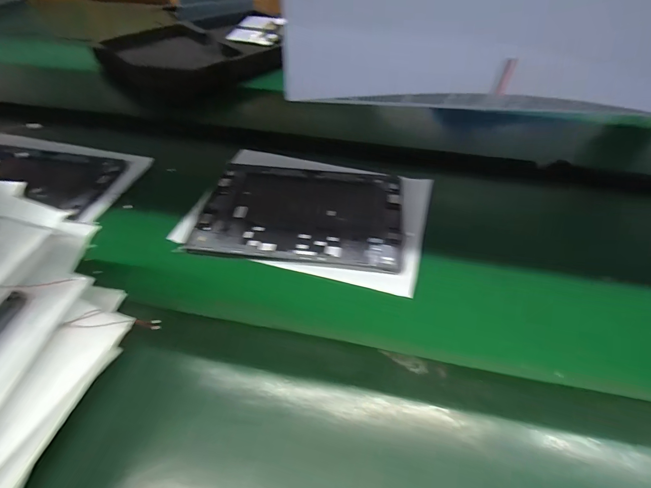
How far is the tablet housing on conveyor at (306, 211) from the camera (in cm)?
46.6
